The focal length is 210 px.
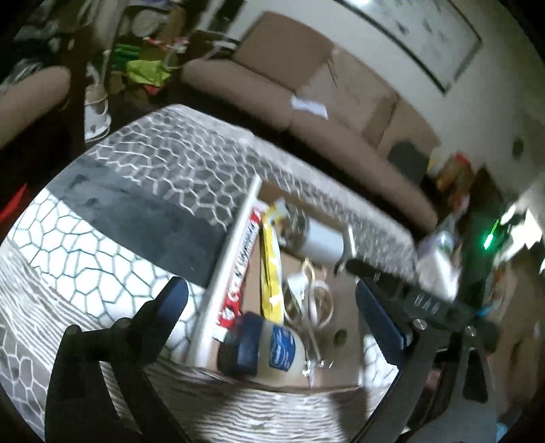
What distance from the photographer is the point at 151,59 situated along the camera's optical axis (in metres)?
0.79

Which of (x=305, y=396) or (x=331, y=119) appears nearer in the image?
(x=305, y=396)

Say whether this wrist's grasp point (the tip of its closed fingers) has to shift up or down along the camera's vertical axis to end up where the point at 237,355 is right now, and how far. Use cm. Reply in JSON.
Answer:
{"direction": "down", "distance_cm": 8.4}

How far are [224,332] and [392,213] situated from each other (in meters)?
1.27

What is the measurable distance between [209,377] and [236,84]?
105.7 cm

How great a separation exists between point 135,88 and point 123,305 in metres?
1.31

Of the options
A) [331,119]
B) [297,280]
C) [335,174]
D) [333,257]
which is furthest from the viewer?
[331,119]

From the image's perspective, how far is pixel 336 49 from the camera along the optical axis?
1.01 meters

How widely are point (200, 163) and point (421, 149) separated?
170.9 centimetres

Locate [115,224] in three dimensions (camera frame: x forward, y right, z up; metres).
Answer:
(0.210, -0.194, -0.006)

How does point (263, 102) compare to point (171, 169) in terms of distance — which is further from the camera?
point (263, 102)

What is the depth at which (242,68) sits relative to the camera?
1.08 metres

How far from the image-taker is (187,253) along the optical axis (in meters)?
0.24

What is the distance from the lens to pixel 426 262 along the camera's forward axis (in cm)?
49.9

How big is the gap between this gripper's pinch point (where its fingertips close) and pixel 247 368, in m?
0.10

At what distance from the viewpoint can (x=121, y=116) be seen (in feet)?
2.91

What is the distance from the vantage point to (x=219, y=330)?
196mm

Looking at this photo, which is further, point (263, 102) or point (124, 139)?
point (263, 102)

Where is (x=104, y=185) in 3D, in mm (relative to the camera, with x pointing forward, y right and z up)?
(229, -238, 49)

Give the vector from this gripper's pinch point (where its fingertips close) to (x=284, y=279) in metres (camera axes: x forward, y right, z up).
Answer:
(0.151, 0.019, -0.047)

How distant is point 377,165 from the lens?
3.546 feet

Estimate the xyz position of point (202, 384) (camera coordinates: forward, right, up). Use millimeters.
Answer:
(155, -69, -165)

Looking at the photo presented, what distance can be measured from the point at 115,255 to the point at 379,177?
1.20 m

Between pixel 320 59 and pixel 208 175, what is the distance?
1.29m

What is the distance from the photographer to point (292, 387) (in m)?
0.19

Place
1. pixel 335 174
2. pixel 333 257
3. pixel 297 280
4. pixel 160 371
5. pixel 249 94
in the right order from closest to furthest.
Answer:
pixel 160 371 → pixel 297 280 → pixel 333 257 → pixel 249 94 → pixel 335 174

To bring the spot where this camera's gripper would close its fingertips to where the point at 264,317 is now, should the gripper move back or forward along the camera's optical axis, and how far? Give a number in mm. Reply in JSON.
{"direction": "forward", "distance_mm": 95}
